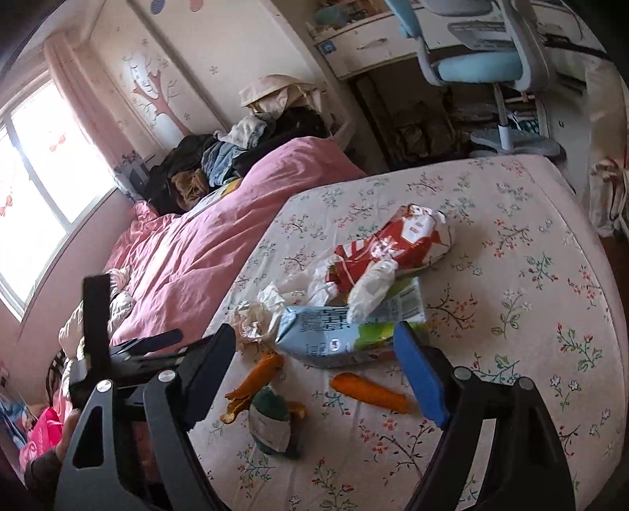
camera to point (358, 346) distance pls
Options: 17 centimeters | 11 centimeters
17 centimeters
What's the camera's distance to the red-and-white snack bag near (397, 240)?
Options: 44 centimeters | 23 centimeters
23 centimeters
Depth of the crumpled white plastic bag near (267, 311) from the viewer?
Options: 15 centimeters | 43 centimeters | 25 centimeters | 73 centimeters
25 centimeters
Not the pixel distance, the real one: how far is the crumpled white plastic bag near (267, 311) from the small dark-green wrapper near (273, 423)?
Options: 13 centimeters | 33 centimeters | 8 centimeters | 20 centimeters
13 centimeters
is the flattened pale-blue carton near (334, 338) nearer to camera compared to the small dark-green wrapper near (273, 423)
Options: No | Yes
No
